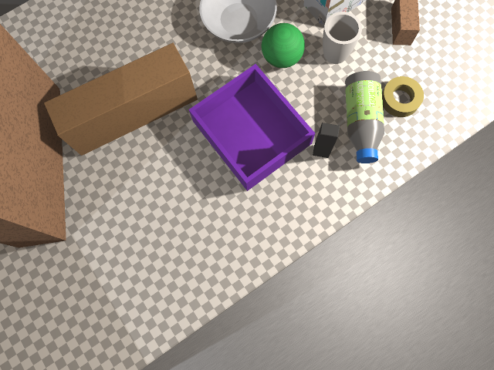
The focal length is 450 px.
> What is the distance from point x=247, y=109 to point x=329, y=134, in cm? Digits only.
15.5
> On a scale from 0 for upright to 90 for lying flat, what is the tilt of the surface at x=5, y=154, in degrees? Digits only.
0
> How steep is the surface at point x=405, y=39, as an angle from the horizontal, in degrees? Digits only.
90
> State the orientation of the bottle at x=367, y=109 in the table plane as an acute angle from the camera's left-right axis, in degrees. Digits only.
89
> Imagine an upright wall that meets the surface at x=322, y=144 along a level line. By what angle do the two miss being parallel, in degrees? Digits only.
0
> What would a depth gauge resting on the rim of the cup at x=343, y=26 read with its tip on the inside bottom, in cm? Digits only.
6.6
